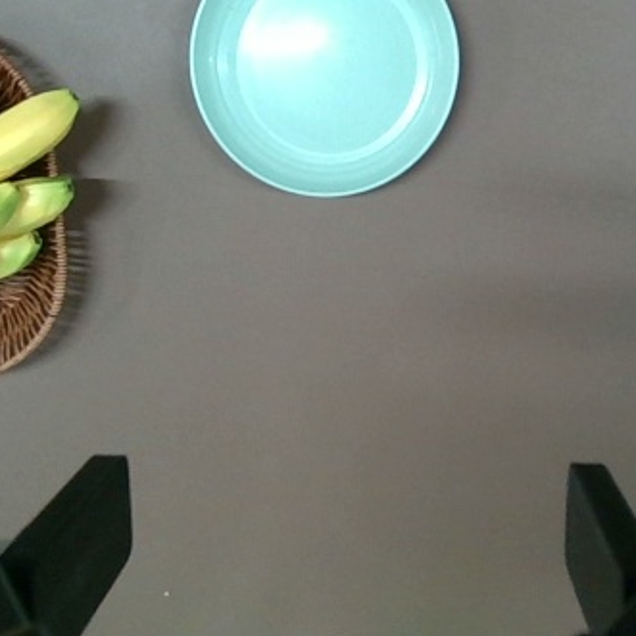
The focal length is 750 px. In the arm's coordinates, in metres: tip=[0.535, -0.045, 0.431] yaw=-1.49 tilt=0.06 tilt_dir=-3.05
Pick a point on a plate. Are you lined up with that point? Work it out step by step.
Plate: at (325, 58)
Where the gripper would land: (383, 223)
Gap right in the picture ≈ -0.041 m
Gap up in the picture ≈ 0.129 m
Picture right, in the arm's axes = (cos(yaw), sin(yaw)) = (cos(-1.49), sin(-1.49)) = (0.081, -0.997)
Picture up, in the arm's axes = (-sin(yaw), cos(yaw)) = (0.997, 0.081)
Move = gap right * picture right + gap up * picture up = -0.041 * (0.081, -0.997) + 0.129 * (0.997, 0.081) = (0.125, 0.051) m
Target = tip + move = (0.535, -0.045) + (0.125, 0.051) = (0.660, 0.006) m
Distance to move = sqrt(0.125^2 + 0.051^2) = 0.135 m
Lined up (within 0.02 m)? 0.135 >= 0.02, so no
